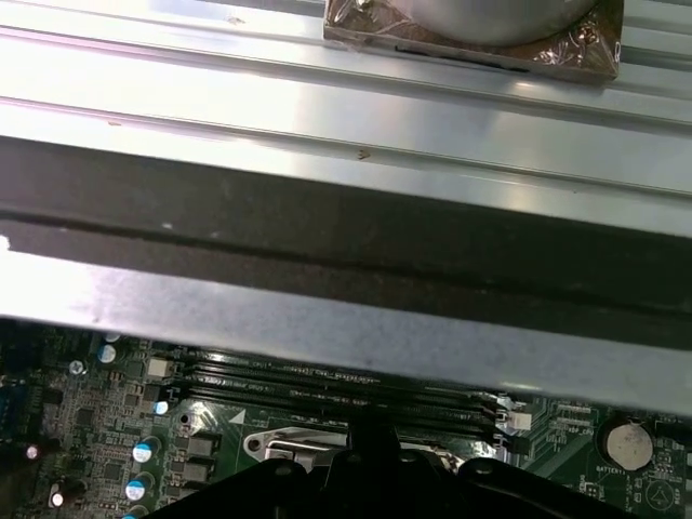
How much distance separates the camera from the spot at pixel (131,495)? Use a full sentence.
The spot at pixel (131,495) sits 17.3 cm from the camera.
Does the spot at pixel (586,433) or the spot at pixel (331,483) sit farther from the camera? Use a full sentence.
Checking the spot at pixel (586,433) against the spot at pixel (331,483), the farther from the camera turns out to be the spot at pixel (586,433).
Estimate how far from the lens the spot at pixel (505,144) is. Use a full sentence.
The photo places the spot at pixel (505,144) at a depth of 23.1 cm.
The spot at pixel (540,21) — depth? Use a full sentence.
By my estimate, the spot at pixel (540,21) is 21.5 cm from the camera.
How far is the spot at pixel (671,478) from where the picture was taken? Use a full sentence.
Relative to the camera, the spot at pixel (671,478) sits at a depth of 18.7 cm.
